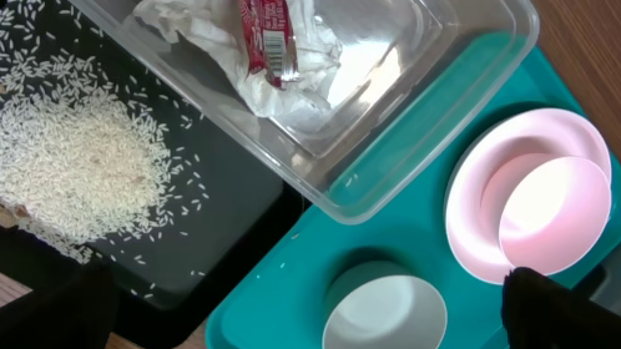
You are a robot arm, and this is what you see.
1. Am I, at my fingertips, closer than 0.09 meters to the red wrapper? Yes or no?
no
